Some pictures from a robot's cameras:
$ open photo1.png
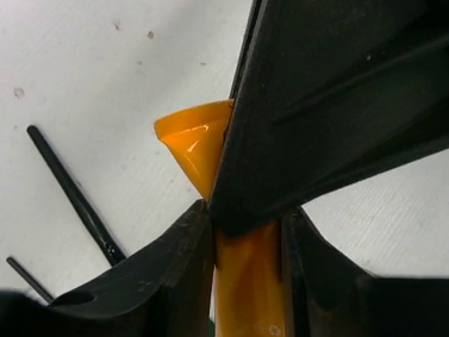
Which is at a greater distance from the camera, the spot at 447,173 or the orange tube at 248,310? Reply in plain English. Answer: The spot at 447,173.
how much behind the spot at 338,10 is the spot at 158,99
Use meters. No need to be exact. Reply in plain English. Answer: Around 0.27m, I think.
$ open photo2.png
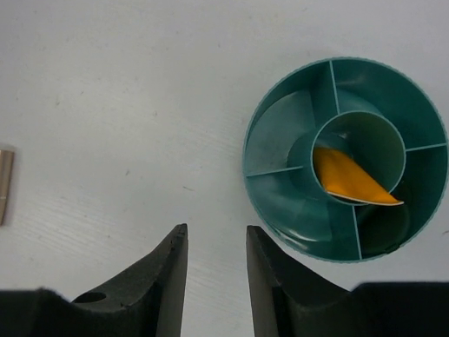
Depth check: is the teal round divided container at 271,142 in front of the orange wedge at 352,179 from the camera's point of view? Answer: No.
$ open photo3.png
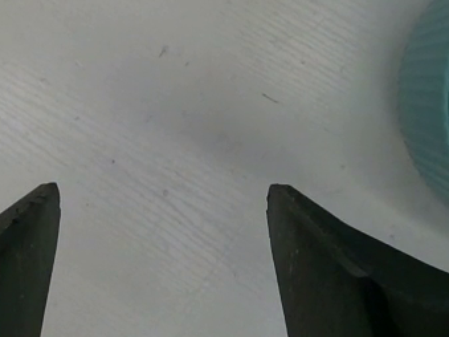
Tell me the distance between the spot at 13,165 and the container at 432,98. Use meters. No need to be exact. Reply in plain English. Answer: My estimate is 0.22m.
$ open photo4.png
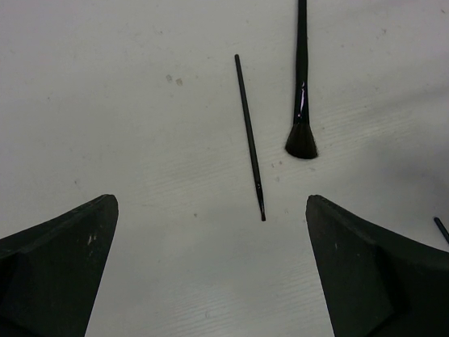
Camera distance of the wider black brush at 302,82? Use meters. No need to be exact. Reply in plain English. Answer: Estimated at 0.30m.
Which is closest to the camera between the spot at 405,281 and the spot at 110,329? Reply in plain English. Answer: That's the spot at 405,281.
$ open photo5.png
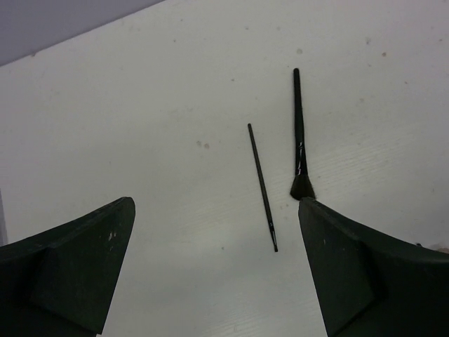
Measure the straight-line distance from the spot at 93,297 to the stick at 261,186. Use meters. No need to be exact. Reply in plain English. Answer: Estimated: 0.26m.
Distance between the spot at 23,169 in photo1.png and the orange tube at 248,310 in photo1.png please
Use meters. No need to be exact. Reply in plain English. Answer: 0.27m
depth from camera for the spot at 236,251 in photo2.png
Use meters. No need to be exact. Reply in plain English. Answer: Approximately 0.34m.
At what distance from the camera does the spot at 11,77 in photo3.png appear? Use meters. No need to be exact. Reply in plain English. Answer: The depth is 0.28m.
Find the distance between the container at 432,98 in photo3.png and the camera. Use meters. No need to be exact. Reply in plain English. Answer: Close to 0.19m.
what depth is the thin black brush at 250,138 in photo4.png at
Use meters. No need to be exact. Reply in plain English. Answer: It's about 0.30m away.
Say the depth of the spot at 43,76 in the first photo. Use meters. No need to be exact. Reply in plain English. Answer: That's 0.36m.
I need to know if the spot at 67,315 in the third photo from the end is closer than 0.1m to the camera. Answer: No.
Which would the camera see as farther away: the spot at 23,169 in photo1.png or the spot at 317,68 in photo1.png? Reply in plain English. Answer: That's the spot at 23,169 in photo1.png.
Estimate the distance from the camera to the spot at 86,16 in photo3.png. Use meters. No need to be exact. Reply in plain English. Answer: Close to 0.28m.
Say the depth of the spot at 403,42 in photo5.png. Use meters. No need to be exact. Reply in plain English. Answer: Estimated at 0.35m.
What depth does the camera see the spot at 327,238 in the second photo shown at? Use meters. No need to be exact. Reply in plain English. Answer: Roughly 0.31m from the viewpoint.
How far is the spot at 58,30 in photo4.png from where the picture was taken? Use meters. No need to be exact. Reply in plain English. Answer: Close to 0.33m.
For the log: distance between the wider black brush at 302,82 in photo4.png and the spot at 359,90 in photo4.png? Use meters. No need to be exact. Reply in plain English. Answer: Approximately 0.06m.
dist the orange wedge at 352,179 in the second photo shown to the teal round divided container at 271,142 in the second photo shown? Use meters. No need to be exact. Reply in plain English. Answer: I get 0.11m.
